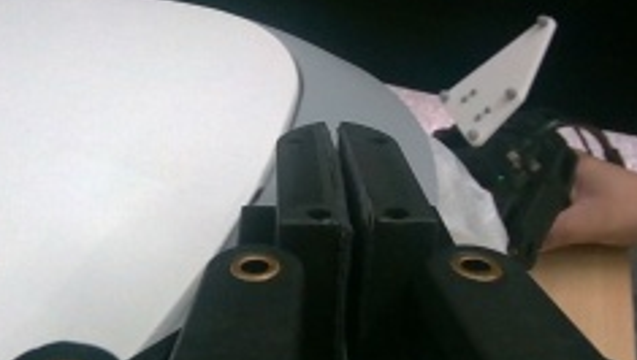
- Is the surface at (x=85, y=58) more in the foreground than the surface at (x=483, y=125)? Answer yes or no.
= yes
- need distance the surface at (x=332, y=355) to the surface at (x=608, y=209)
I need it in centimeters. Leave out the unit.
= 38.2
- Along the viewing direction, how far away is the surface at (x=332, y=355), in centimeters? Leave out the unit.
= 8.5
